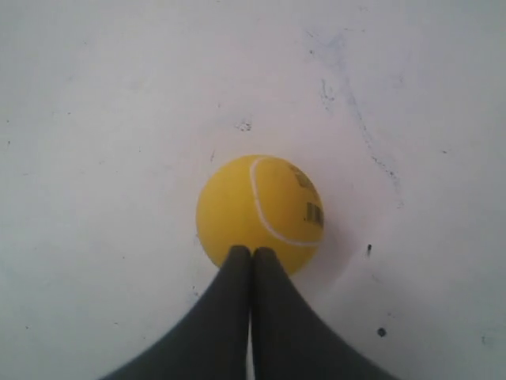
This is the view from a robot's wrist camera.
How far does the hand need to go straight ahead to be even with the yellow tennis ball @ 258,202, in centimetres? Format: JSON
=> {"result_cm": 3.9}
